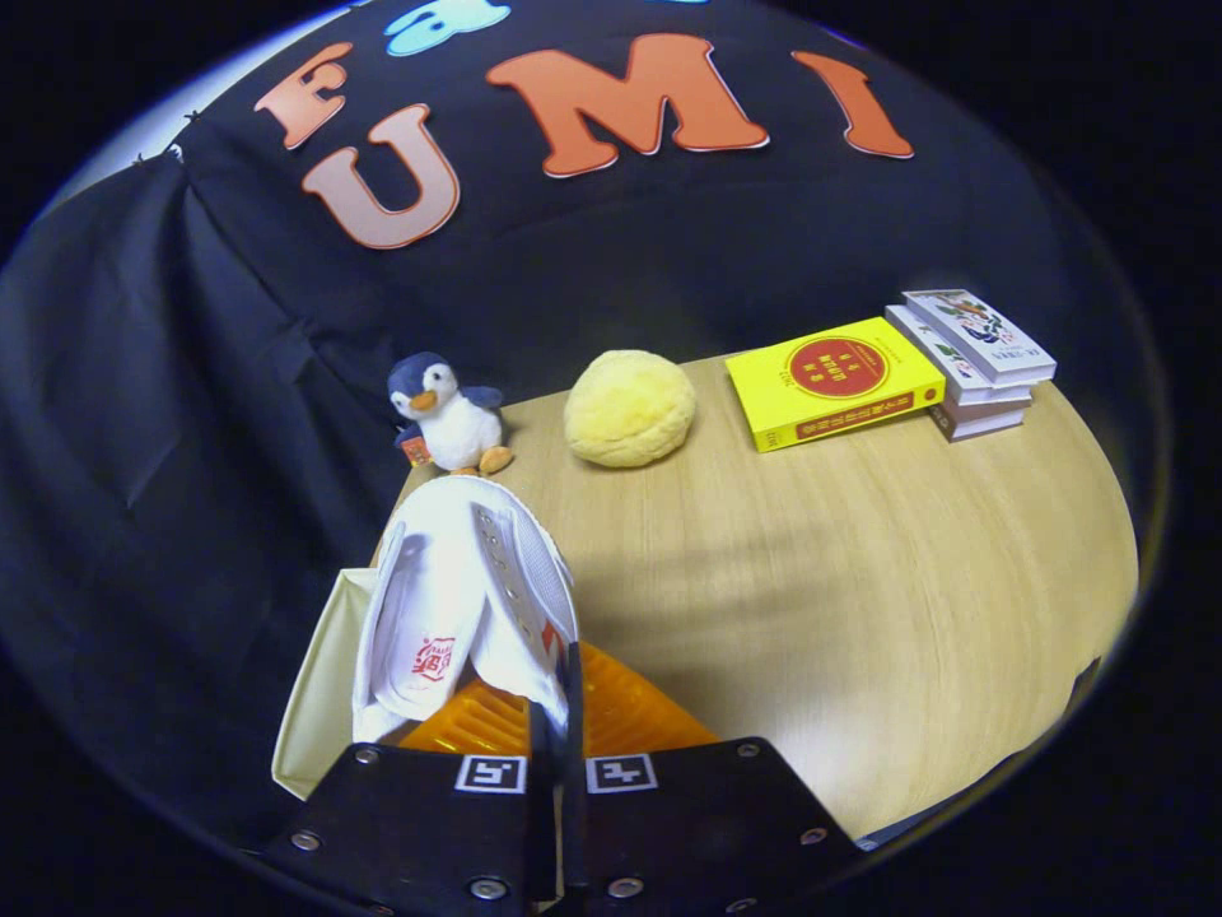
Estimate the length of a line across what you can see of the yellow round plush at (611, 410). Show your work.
True span ≈ 15.2 cm
Endpoints: (563, 410), (695, 410)
Apparent span = 695 − 563 = 132 px
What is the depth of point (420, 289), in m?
0.688
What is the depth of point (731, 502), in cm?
41.9
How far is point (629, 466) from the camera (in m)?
0.513
